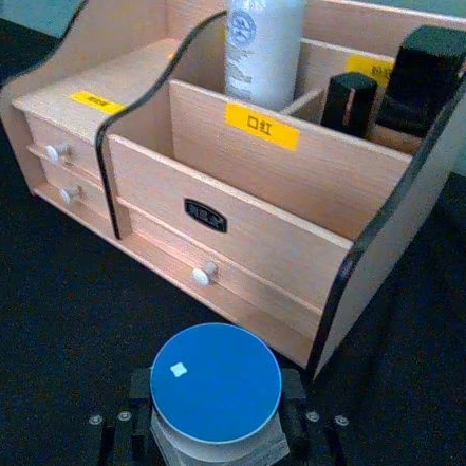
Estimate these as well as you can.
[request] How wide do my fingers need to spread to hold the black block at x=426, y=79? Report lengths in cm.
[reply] 3.0 cm
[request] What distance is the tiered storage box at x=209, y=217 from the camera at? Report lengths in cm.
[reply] Close to 22.8 cm.
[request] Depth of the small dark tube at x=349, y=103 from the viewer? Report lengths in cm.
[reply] The camera is 22.1 cm from the small dark tube at x=349, y=103.
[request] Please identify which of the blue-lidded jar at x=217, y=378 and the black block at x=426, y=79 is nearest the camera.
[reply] It's the blue-lidded jar.
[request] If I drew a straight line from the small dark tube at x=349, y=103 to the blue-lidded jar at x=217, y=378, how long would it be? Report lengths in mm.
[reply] Around 162 mm, point to point.
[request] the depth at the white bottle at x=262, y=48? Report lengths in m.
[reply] It's roughly 0.233 m from the lens.
